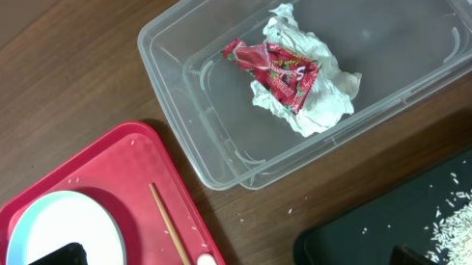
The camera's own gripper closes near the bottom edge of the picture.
[request] In the end effector's frame, what's the up/down move from the current aim to the red wrapper?
[reply] up: 4 mm
[request] Which way is the red wrapper from the gripper, left or right?
[reply] right
[request] The red serving tray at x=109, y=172 is to the right of the end effector, true? Reply YES or NO.
[reply] NO
[request] How far apart are the jaw tips and the thin wooden stick?
[reply] approximately 322 mm
[request] please estimate depth for the red wrapper
[reply] approximately 325 mm
[request] Along the approach direction, how far is the red serving tray past the fingertips?
[reply] approximately 293 mm
